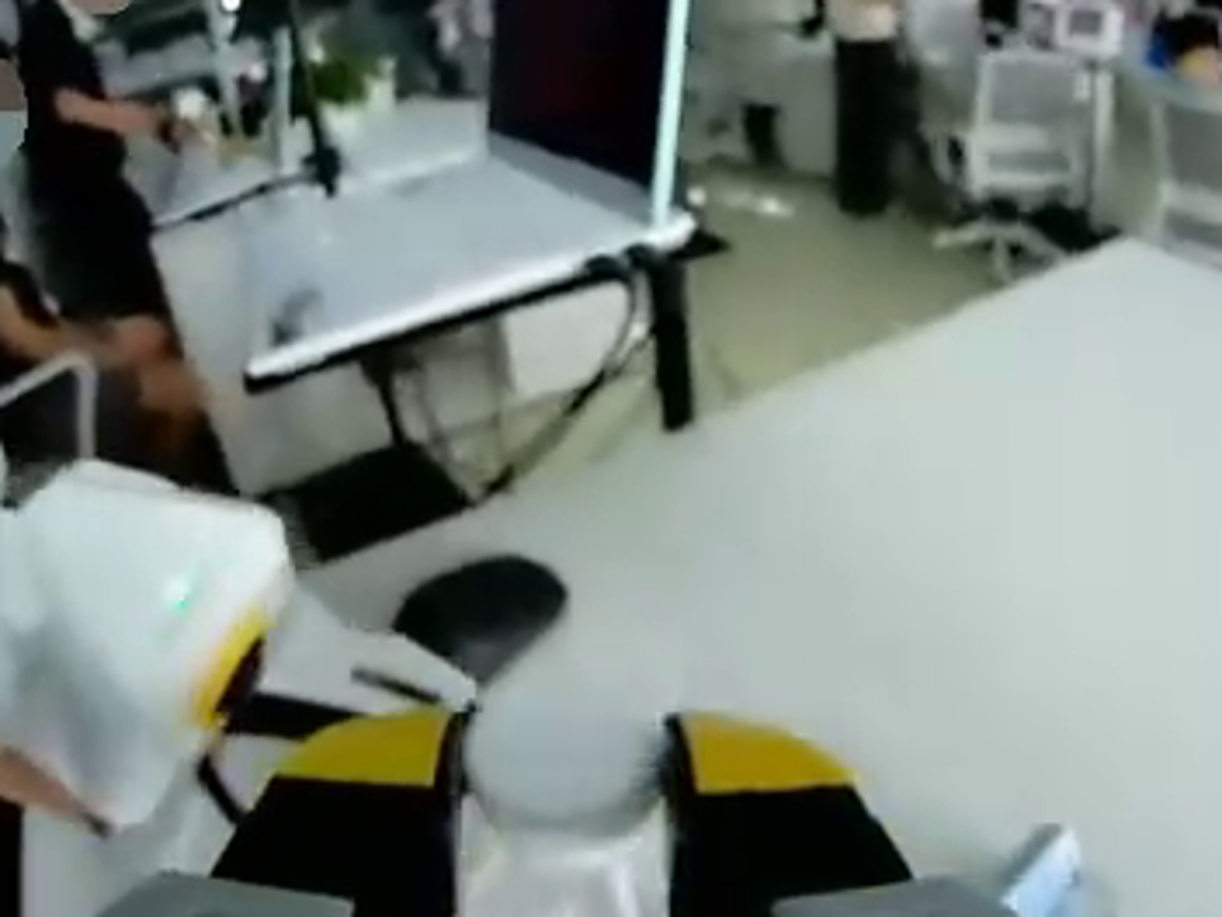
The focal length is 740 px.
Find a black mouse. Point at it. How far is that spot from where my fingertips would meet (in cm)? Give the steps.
Where the fingertips would meet: at (614, 691), depth ≈ 12.8 cm
Black mouse: at (480, 606), depth ≈ 34.4 cm
Ahead = object depth − fingertip depth = 34.4 − 12.8 = 21.6 cm
Right of the fingertips ≈ -4.6 cm
Down from the fingertips ≈ 4.9 cm
Straight-line distance = √(ahead² + right² + down²) = √(21.6² + (-4.6)² + 4.9²) = 22.6 cm
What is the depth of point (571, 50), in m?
0.49
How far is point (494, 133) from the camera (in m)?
0.69
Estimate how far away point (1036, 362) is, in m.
0.50
